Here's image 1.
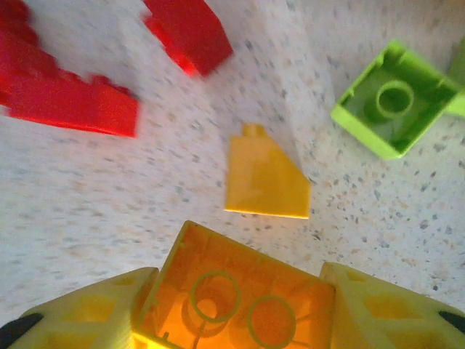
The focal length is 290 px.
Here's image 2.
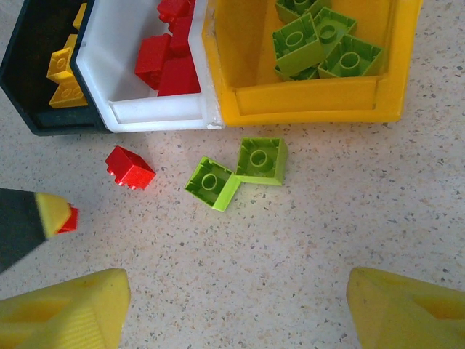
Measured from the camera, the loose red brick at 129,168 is 24.4 centimetres away.
